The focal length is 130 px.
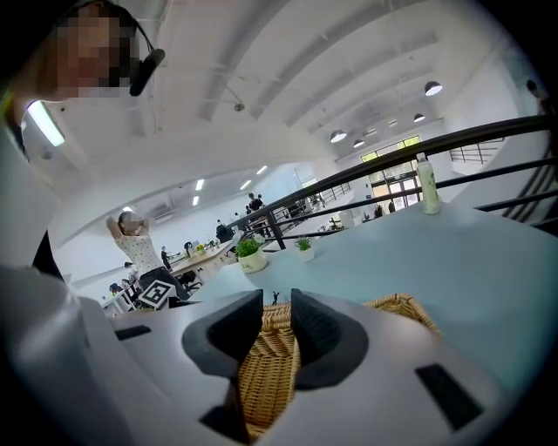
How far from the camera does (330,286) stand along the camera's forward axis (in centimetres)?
29.1

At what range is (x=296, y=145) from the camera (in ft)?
14.257

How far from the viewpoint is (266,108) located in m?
2.898

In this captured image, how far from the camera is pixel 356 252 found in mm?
371

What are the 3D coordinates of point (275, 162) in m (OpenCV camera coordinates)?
(-0.096, -1.858, 3.635)

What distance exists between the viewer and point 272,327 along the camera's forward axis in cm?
15.3

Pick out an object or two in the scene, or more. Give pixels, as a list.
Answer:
- person (135, 248)
- wicker wall (266, 367)

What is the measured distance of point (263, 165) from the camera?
3408 millimetres

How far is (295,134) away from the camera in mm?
4340

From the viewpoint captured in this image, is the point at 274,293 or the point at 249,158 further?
the point at 249,158

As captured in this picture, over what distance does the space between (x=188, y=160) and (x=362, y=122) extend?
6.104 m

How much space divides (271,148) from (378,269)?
414.6 cm

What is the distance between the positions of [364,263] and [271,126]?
4772 mm

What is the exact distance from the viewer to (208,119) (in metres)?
2.417

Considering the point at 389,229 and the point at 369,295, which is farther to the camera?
the point at 389,229

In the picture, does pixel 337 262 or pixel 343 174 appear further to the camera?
pixel 343 174

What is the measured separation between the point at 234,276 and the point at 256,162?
328.9 centimetres

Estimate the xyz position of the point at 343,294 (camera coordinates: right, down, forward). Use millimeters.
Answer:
(140, 147, 246)
